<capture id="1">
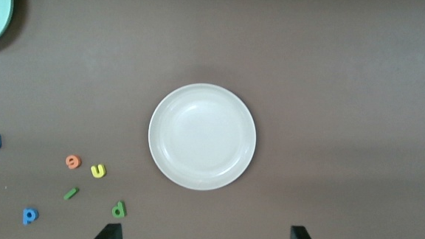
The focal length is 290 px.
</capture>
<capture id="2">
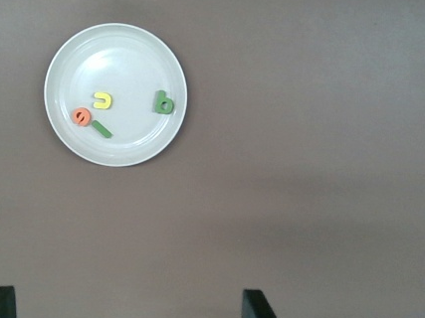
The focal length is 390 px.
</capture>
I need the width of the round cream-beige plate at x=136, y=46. 0.200 m.
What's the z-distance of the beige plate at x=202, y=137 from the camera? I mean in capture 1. 0.547 m.
